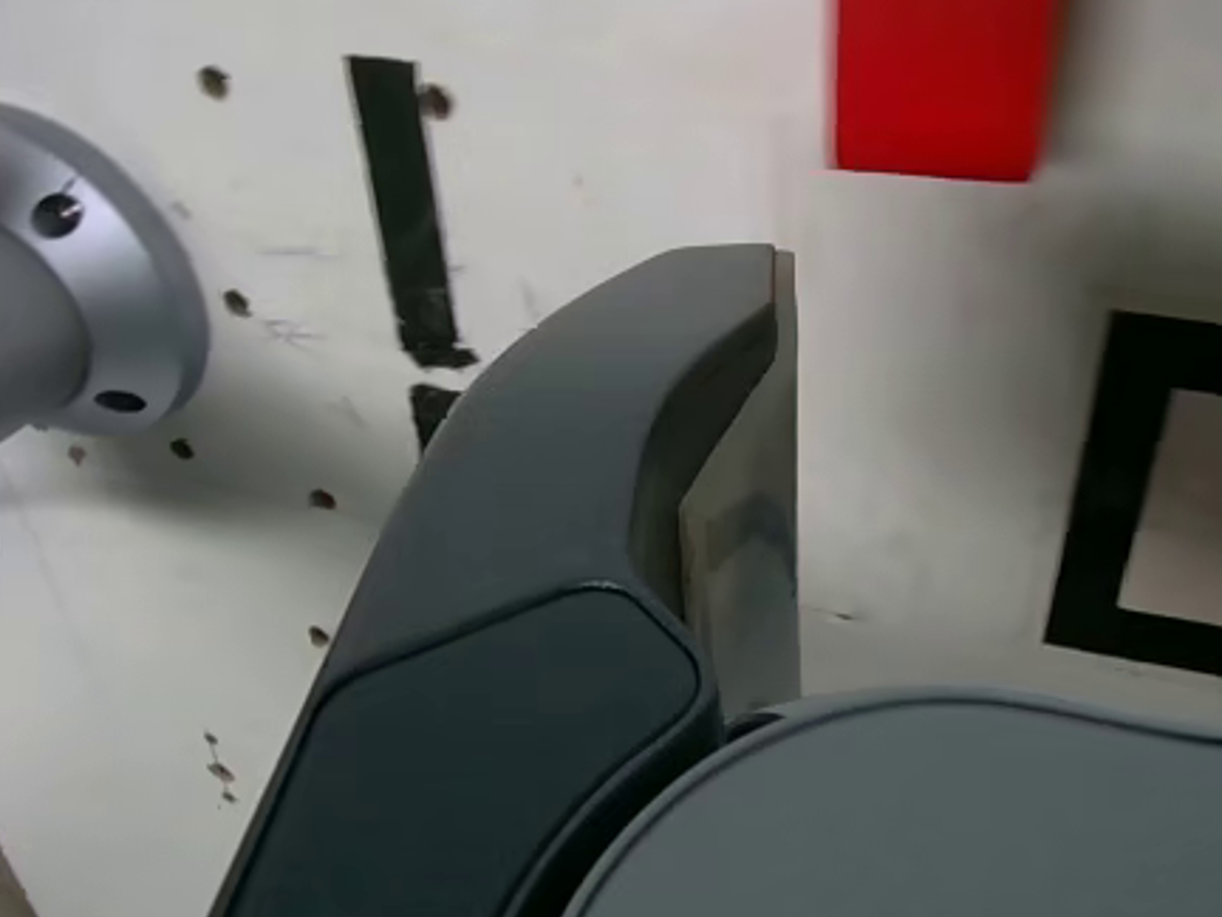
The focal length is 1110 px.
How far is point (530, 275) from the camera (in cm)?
29.1
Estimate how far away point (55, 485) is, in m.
0.389
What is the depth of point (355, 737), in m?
0.069
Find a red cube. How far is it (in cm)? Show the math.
Pixel: (949, 7)
Opposite edges: (836, 46), (1057, 52)
Apparent size = sqrt((1057 - 836)**2 + (52 - 46)**2) = 221 px
Actual size ~ 3.8 cm
Distance from the camera = focal length * actual size / apparent size = 1110 * 3.8 / 221 = 19.1 cm
